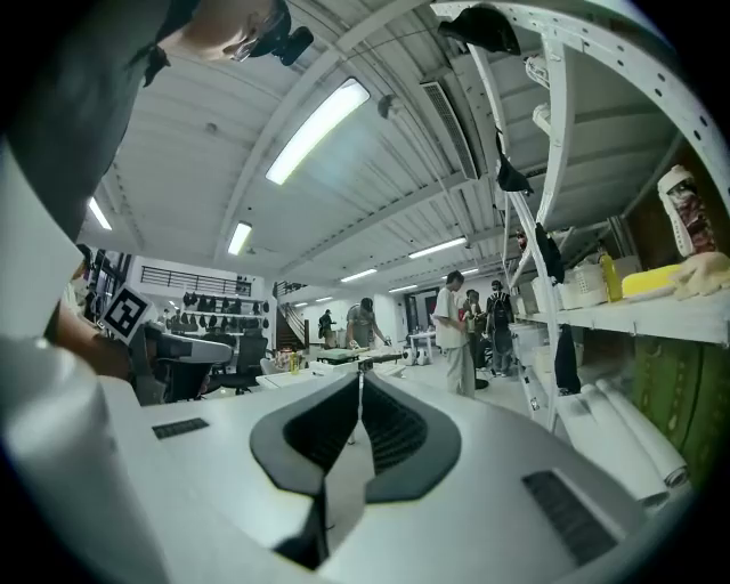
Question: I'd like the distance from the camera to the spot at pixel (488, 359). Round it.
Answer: The camera is 10 feet from the spot at pixel (488, 359).

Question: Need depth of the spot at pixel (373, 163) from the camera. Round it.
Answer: It's 6 feet away.

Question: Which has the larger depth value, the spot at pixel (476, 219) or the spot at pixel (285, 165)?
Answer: The farther one is the spot at pixel (476, 219).

